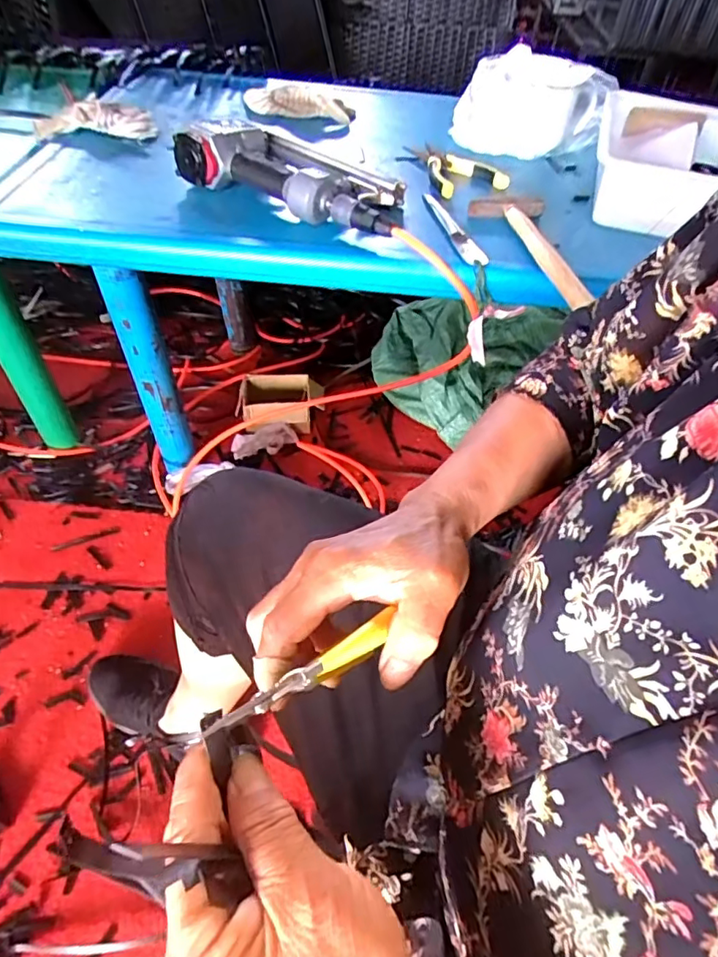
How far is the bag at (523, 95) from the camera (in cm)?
78.4
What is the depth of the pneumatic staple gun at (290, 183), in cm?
65.5
